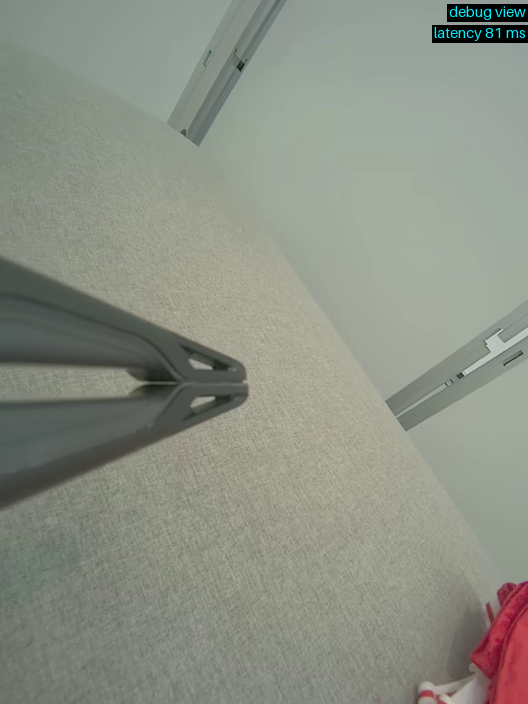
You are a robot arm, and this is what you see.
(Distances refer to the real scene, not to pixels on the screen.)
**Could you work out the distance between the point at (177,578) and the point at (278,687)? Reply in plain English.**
Estimated: 6.7 cm.

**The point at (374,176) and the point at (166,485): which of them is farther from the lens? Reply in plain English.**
The point at (374,176) is the more distant one.

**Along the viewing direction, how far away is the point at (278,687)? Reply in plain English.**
About 15.2 cm.

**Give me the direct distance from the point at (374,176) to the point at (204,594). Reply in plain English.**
approx 84.4 cm

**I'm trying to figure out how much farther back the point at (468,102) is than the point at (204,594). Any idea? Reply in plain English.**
Roughly 51.7 cm.

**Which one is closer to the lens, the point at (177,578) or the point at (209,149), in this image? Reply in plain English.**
The point at (177,578), I think.

